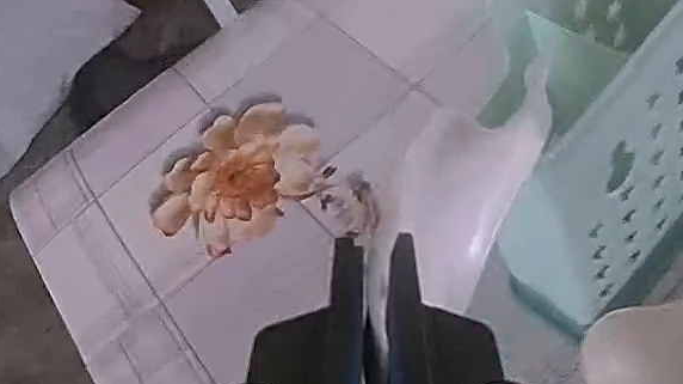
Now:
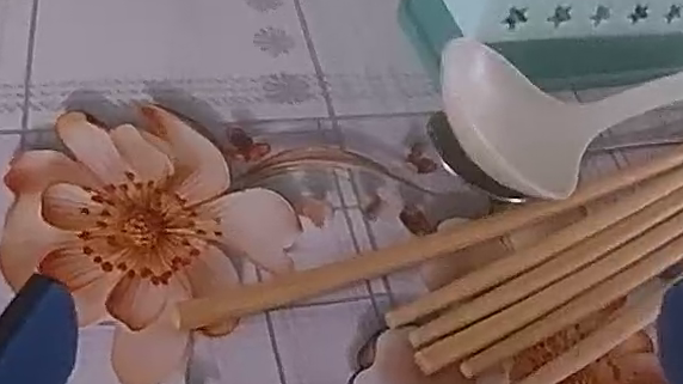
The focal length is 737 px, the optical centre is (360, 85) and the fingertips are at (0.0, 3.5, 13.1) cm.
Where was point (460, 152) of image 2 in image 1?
out of view
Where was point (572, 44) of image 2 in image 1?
[653, 253]
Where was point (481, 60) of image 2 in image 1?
[606, 362]
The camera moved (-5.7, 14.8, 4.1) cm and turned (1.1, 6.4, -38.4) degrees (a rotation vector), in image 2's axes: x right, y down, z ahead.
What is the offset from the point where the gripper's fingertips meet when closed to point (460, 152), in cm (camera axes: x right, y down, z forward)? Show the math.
Same point in image 1: out of view, so can't triangulate
Estimated depth ≈ 21.8 cm
Right of the camera = (x - centre x) · depth / focal length = (460 - 360) · 21.8 / 737 = 3.0 cm
Down from the camera = (y - centre y) · depth / focal length = (152 - 85) · 21.8 / 737 = 2.0 cm
From the fingertips = (right, down, depth) - fingertips = (3.0, 2.0, 21.8) - (0.0, 3.5, 13.1) = (3.0, -1.5, 8.7) cm
If I closed now, would that point be between the fingertips? no
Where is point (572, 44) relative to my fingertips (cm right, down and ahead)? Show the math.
Same point in image 1: (653, 253)
Lens distortion: too large to triangulate
Estimated depth ≈ 26.6 cm
Right of the camera ≈ 7.9 cm
Down from the camera ≈ -1.5 cm
From the fingertips = (right, down, depth) - fingertips = (7.9, -1.5, 26.6) - (0.0, 3.5, 13.1) = (7.9, -5.0, 13.5) cm
If I closed now, would that point be between the fingertips? no
